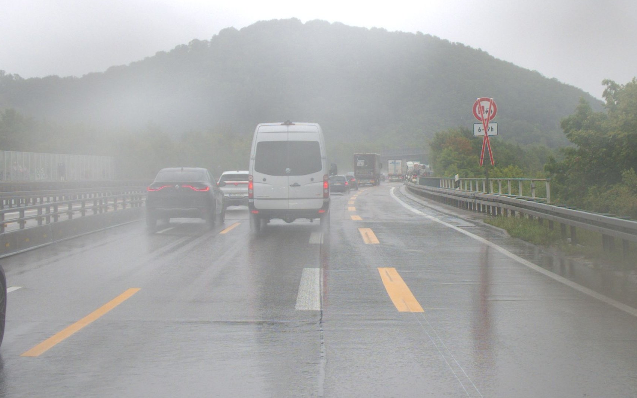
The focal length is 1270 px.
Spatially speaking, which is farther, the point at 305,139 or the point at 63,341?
the point at 305,139

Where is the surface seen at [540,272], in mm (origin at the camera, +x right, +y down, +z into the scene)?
(6565, 2164, 37786)

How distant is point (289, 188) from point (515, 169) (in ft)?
34.7

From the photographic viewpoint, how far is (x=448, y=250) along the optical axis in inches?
1505

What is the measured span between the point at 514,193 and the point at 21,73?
1502cm

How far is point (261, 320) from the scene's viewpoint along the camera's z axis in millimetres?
29618

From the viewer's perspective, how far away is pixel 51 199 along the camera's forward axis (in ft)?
83.9

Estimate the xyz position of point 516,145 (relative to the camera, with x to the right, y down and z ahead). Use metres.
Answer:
(5.90, -1.59, 37.94)

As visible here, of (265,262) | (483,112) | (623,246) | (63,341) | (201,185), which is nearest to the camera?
(63,341)

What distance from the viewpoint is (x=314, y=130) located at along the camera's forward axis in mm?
29809

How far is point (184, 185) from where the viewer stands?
32.3 meters

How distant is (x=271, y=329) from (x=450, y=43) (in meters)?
12.4

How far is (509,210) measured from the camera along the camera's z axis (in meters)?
35.2

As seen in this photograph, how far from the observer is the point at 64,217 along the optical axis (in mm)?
27060

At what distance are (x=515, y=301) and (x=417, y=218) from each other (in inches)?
150

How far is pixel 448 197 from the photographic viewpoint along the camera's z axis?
126ft

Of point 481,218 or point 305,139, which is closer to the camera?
point 305,139

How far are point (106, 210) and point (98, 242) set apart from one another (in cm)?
155

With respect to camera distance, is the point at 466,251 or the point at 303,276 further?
the point at 466,251

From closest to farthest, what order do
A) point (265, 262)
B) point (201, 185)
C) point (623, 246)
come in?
point (623, 246) → point (265, 262) → point (201, 185)

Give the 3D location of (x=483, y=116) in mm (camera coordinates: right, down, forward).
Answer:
(4916, -2431, 37887)

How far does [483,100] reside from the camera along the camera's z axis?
38.0 m

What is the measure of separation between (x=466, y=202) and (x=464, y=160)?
126 centimetres
